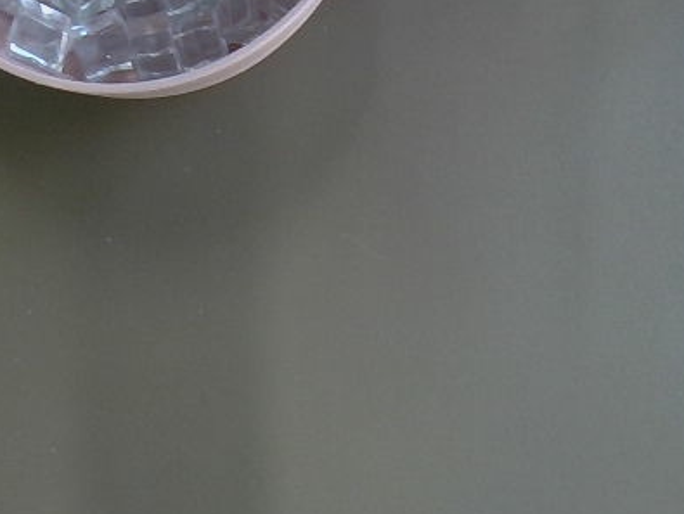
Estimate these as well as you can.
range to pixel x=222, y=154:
40cm.
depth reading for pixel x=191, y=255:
39cm.
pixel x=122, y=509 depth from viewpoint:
39cm.
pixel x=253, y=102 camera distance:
40cm.
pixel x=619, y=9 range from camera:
39cm.
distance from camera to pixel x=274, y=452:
39cm.
